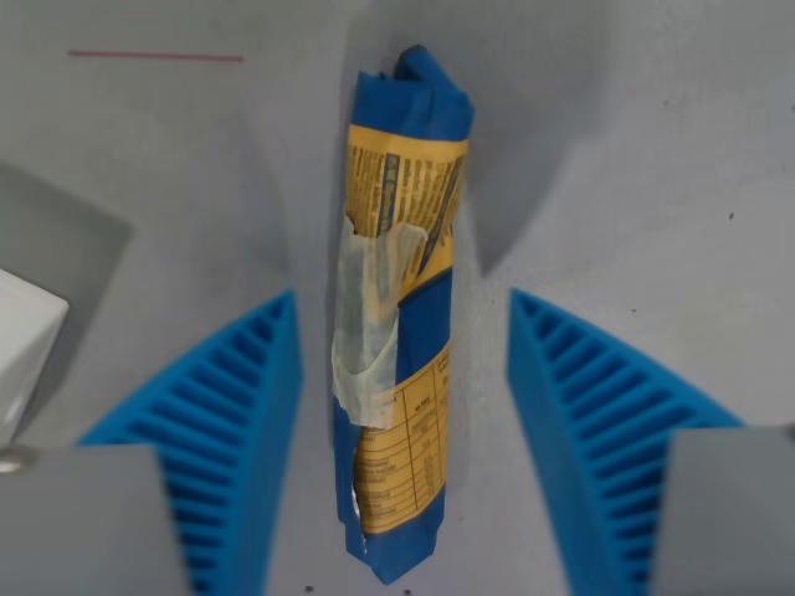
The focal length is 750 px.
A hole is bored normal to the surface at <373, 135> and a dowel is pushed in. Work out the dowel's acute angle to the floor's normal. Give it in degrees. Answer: 50
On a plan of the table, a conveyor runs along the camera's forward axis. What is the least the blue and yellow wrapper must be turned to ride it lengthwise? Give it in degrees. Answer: 1
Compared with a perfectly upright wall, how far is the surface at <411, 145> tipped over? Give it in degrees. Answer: 77
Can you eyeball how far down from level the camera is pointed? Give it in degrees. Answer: 65
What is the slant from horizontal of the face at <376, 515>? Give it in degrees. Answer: 9
